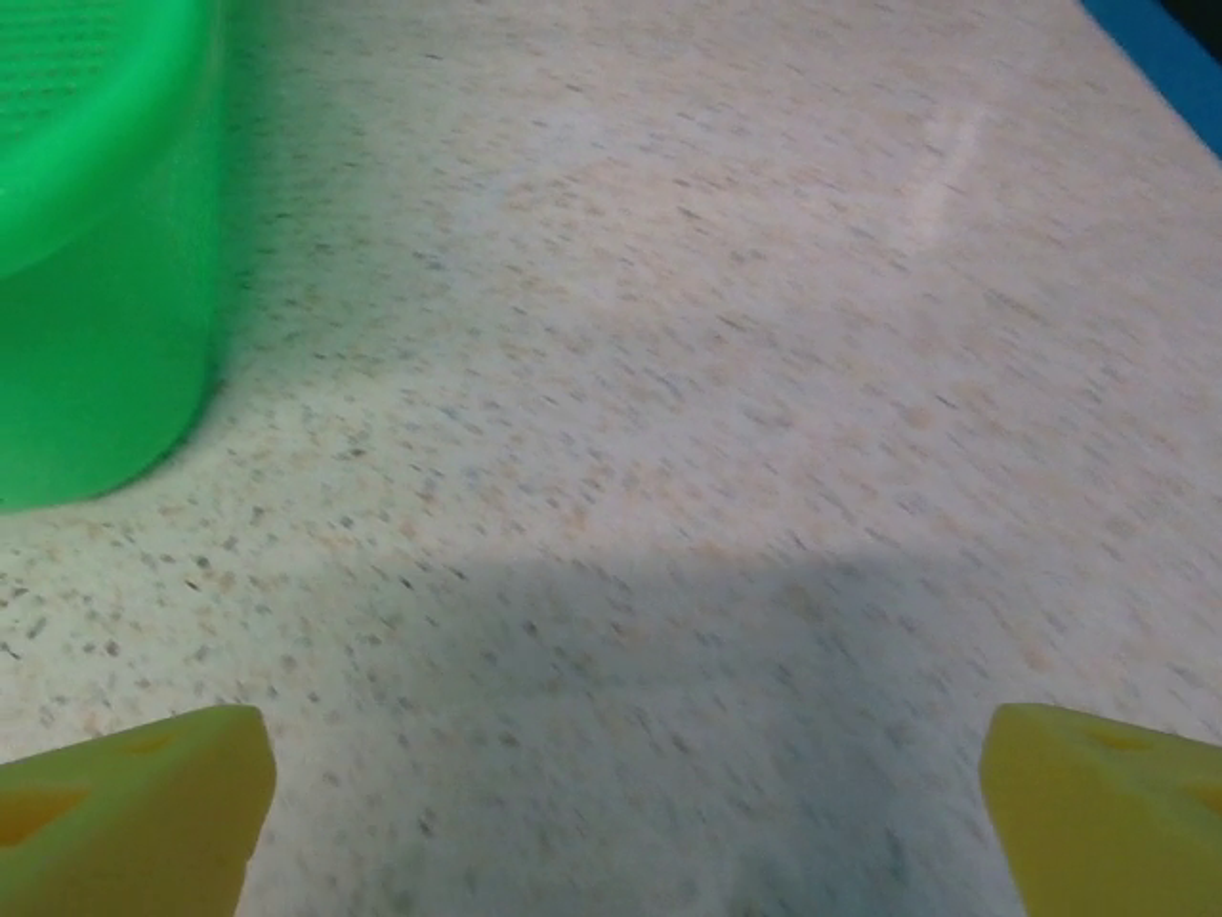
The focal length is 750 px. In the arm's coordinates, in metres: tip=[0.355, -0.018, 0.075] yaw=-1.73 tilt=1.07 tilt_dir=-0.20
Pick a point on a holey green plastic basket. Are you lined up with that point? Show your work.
Holey green plastic basket: pixel (107, 81)
Where the gripper would land if lowered vertically: (600, 829)
Gap right in the picture ≈ -0.076 m
Gap up in the picture ≈ 0.081 m
Picture right, in the arm's axes = (cos(yaw), sin(yaw)) = (cos(-1.73), sin(-1.73)) = (-0.159, -0.987)
Picture up, in the arm's axes = (-sin(yaw), cos(yaw)) = (0.987, -0.159)
Move = gap right * picture right + gap up * picture up = -0.076 * (-0.159, -0.987) + 0.081 * (0.987, -0.159) = (0.092, 0.062) m
New position = tip + move = (0.355, -0.018) + (0.092, 0.062) = (0.447, 0.044) m
Length of the move = sqrt(0.092^2 + 0.062^2) = 0.111 m
Lined up (within 0.02 m)? 0.111 >= 0.02, so no
